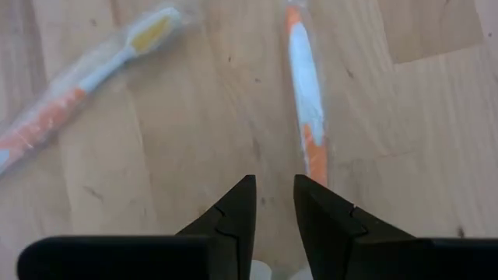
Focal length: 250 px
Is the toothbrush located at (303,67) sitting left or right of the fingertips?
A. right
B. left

A

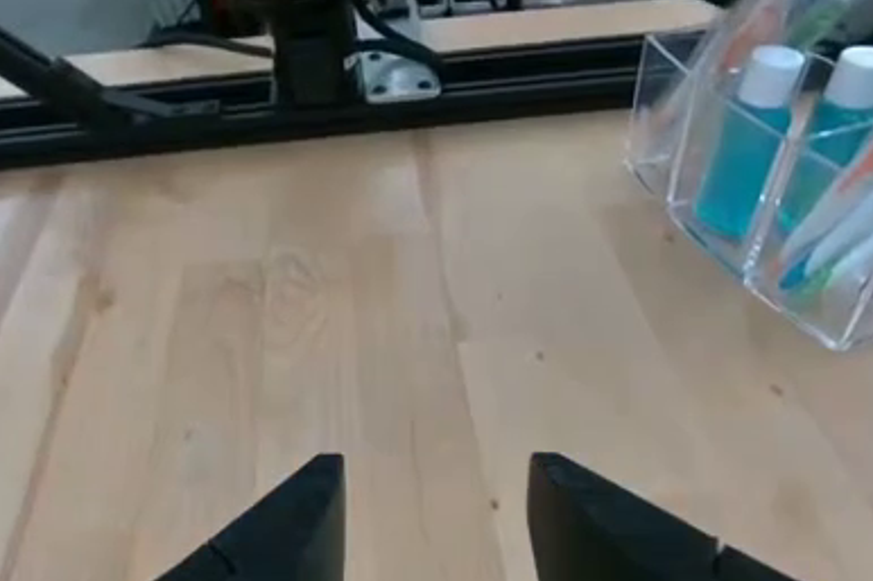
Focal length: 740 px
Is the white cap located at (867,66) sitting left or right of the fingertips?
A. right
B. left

A

